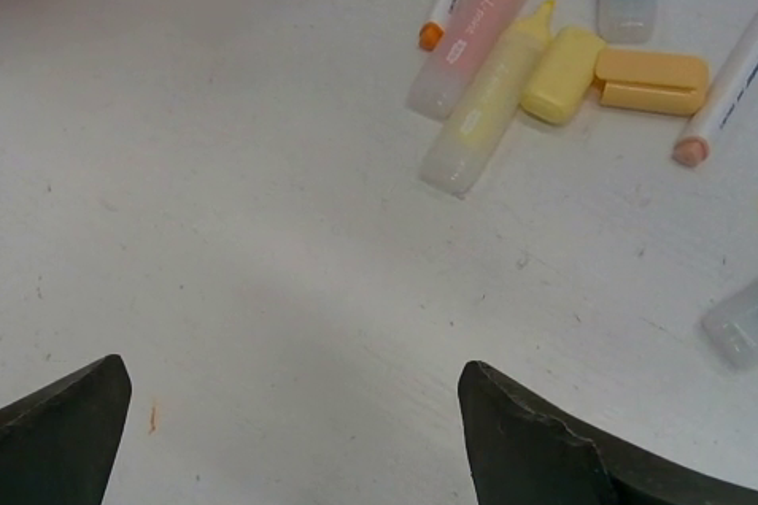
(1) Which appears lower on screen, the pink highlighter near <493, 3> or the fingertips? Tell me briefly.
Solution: The fingertips are lower in the image.
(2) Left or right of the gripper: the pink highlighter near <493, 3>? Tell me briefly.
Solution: Aligning the TCP with the pink highlighter near <493, 3> requires a shift to the right.
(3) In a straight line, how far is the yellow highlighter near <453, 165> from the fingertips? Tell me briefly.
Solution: The gap between the jaw tips and the yellow highlighter near <453, 165> is about 15.6 centimetres.
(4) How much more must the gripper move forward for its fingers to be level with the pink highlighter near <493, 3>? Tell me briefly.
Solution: The approach-axis offset between the TCP and the pink highlighter near <493, 3> is 20.6 centimetres.
